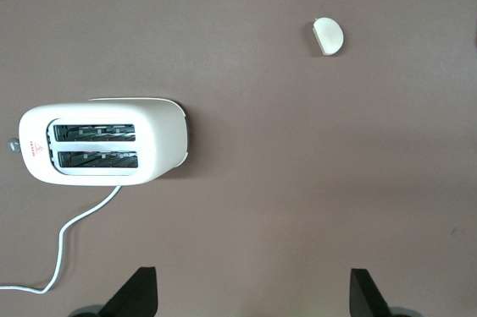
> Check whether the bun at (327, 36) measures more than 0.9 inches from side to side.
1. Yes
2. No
1
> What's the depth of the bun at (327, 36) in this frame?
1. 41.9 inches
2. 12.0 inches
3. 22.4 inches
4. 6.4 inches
3
